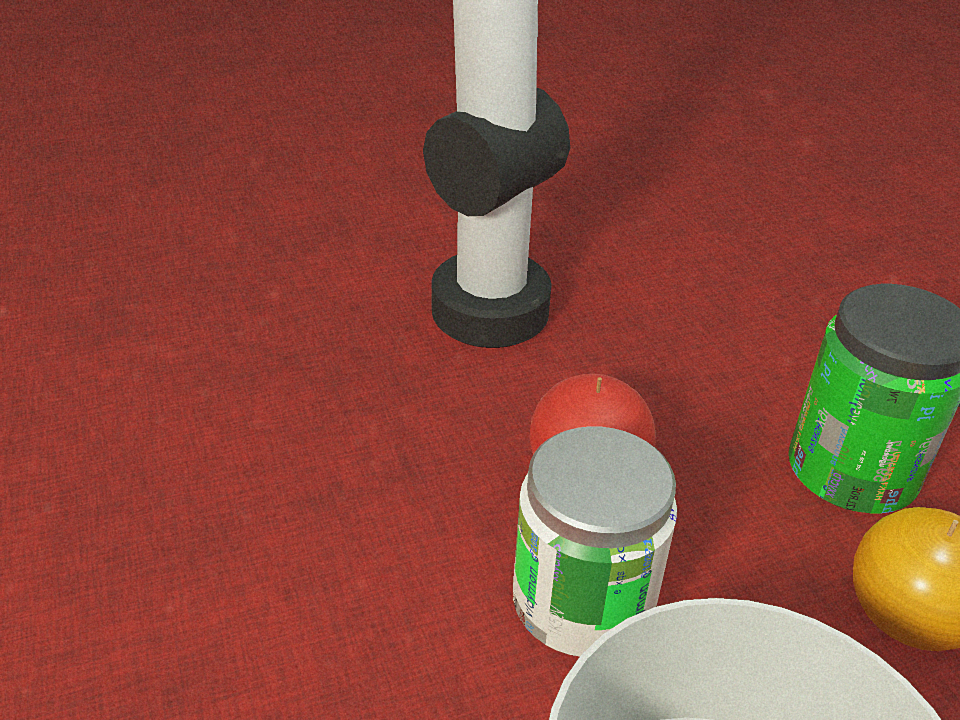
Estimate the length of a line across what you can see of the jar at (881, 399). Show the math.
Actual span ≈ 14.2 cm
Edges: (847, 509), (917, 288)
Span in the image = sqrt((917 - 847)^2 + (509 - 288)^2) = 232 px
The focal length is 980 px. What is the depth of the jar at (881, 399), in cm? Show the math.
Depth = focal length * actual span / span in the image = 980 * 14.2 / 232 = 60.0 cm
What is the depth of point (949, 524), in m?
0.524
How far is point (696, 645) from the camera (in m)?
0.468
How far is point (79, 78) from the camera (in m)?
1.100
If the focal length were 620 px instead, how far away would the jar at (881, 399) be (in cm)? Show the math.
Depth = focal length * actual span / span in the image = 620 * 14.2 / 232 = 37.9 cm
